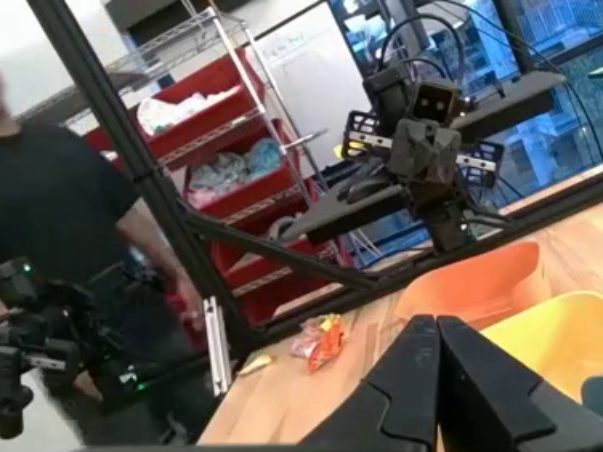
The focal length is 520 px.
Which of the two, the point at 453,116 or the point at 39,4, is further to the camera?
the point at 39,4

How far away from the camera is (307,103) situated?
9.496ft

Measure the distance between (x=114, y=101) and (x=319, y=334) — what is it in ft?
1.394

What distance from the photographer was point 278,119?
2894 millimetres

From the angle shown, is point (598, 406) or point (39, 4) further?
point (39, 4)

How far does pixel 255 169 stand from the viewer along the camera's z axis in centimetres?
283.3

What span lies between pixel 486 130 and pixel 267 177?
217.0 cm

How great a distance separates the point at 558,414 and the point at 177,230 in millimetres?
773

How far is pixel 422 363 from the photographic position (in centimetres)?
7.9

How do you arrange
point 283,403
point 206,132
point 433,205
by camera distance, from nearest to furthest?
1. point 283,403
2. point 433,205
3. point 206,132

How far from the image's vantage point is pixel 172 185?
2.660 ft

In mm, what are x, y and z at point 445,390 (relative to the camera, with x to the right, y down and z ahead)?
(24, 27, 82)

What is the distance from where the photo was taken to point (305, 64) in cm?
284.1

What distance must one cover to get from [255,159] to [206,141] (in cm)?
28.5

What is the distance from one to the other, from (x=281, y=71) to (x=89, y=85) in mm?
2225

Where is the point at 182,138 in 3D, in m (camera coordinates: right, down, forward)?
(-0.553, -0.415, 2.645)

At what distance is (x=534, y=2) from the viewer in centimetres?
297.1

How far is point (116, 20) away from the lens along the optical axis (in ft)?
9.071

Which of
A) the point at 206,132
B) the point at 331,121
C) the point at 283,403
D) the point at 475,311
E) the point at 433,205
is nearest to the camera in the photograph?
the point at 475,311

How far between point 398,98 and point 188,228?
0.380m

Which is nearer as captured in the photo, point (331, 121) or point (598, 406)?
point (598, 406)

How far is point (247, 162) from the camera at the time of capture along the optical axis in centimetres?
287.2

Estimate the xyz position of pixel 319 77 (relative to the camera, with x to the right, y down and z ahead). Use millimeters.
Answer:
(112, -790, 2839)
